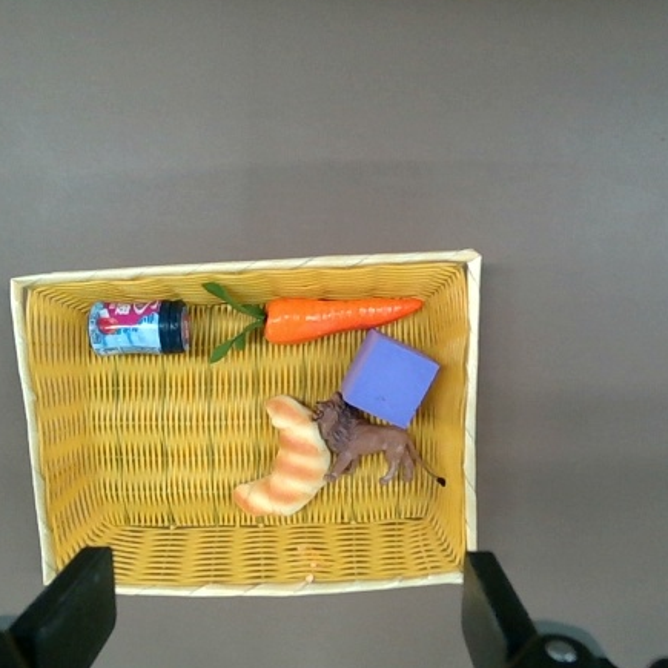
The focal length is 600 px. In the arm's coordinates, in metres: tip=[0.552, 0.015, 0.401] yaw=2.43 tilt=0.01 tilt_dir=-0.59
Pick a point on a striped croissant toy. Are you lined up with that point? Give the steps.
Striped croissant toy: at (297, 476)
Spot straight below the gripper: (324, 361)
Offset right in the picture ≈ -0.026 m
Offset up in the picture ≈ -0.100 m
Picture right, in the arm's axes = (cos(yaw), sin(yaw)) = (cos(2.43), sin(2.43)) = (-0.757, 0.653)
Picture up, in the arm's axes = (-sin(yaw), cos(yaw)) = (-0.653, -0.757)
Move = offset right * picture right + offset up * picture up = -0.026 * (-0.757, 0.653) + (-0.100) * (-0.653, -0.757) = (0.085, 0.059) m
Goal = tip + move = (0.552, 0.015) + (0.085, 0.059) = (0.637, 0.074) m
Length of the move = sqrt(0.085^2 + 0.059^2) = 0.103 m
Lined up (within 0.02 m)? 0.103 >= 0.02, so no
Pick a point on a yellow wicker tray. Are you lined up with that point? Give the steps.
Yellow wicker tray: at (143, 441)
Spot straight below the gripper: (324, 361)
Offset right in the picture ≈ -0.175 m
Offset up in the picture ≈ -0.074 m
Picture right, in the arm's axes = (cos(yaw), sin(yaw)) = (cos(2.43), sin(2.43)) = (-0.757, 0.653)
Picture up, in the arm's axes = (-sin(yaw), cos(yaw)) = (-0.653, -0.757)
Move = offset right * picture right + offset up * picture up = -0.175 * (-0.757, 0.653) + (-0.074) * (-0.653, -0.757) = (0.181, -0.058) m
Goal = tip + move = (0.552, 0.015) + (0.181, -0.058) = (0.733, -0.043) m
Length of the move = sqrt(0.181^2 + (-0.058)^2) = 0.190 m
Lined up (within 0.02 m)? 0.190 >= 0.02, so no
